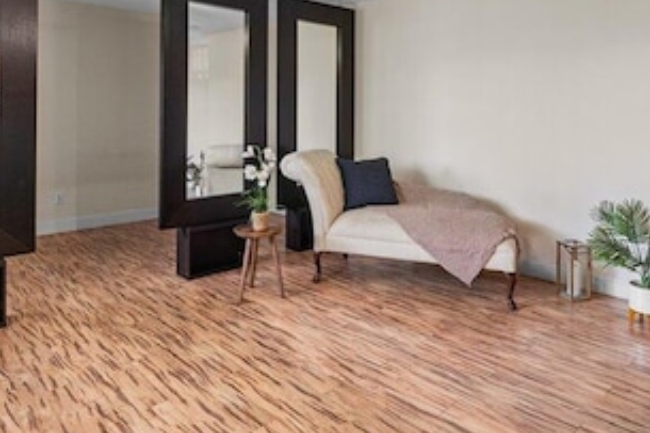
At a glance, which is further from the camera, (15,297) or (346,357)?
(15,297)

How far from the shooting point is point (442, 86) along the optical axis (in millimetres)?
4782

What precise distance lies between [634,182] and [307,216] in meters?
2.82

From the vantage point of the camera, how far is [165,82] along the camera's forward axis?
12.6 ft

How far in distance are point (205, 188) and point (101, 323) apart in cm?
132

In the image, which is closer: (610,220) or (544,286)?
(610,220)

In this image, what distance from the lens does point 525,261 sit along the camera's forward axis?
175 inches

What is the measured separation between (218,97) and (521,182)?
8.80 feet

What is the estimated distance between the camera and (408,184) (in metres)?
5.03

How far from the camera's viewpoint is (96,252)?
16.7ft

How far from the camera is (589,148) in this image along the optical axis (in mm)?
3873

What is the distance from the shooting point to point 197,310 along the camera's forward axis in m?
3.67

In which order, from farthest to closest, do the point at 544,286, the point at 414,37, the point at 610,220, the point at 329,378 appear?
the point at 414,37
the point at 544,286
the point at 610,220
the point at 329,378

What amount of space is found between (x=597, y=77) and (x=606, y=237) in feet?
3.97

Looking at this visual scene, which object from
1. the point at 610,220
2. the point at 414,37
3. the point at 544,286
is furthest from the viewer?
the point at 414,37

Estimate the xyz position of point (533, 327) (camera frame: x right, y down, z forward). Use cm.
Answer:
(131, 65, 337)

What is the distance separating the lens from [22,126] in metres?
3.13

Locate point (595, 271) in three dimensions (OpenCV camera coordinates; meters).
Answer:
(2.04, 0.37, 3.96)

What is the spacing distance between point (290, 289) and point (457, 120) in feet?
7.11

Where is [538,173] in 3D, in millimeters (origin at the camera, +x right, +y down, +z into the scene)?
(1764, -387, 4214)

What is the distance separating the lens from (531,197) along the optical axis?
4293mm

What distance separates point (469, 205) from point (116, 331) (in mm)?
2847

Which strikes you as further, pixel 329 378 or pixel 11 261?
pixel 11 261
